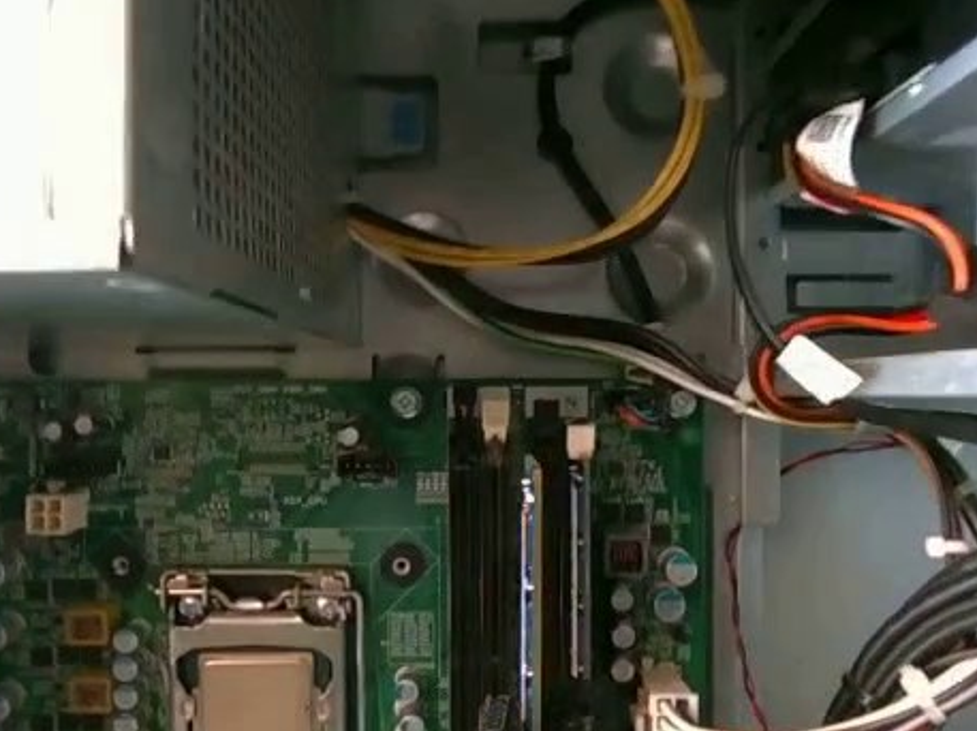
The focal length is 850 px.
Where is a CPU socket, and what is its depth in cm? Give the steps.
Location: (257, 638)
Edges: (172, 695), (345, 695)
Size in the image = 345 - 172 = 173 px
Actual size ≈ 4.5 cm
Distance from the camera = focal length * actual size / size in the image = 850 * 4.5 / 173 = 22.1 cm
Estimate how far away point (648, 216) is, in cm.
19.0
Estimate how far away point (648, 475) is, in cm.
22.4
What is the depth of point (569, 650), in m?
0.204
